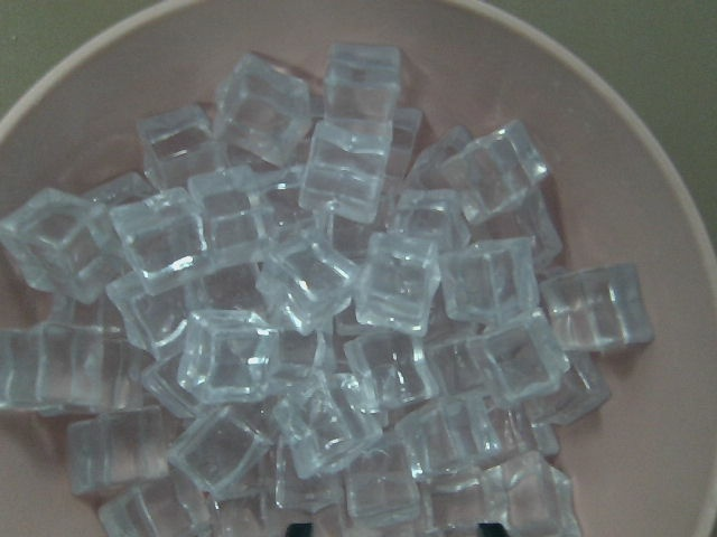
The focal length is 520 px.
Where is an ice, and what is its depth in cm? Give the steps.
Position in the image: (594, 304)
Edge pixels: (586, 270), (607, 351)
Span in the image = √((607 − 586)² + (351 − 270)²) = 84 px
Actual span ≈ 2.5 cm
Distance = focal length × actual span ÷ span in the image = 520 × 2.5 ÷ 84 = 15.5 cm
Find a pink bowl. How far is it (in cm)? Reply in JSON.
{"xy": [639, 459], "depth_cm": 15.5}
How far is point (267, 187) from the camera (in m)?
0.17
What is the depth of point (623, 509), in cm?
15.3
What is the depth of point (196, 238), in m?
0.16
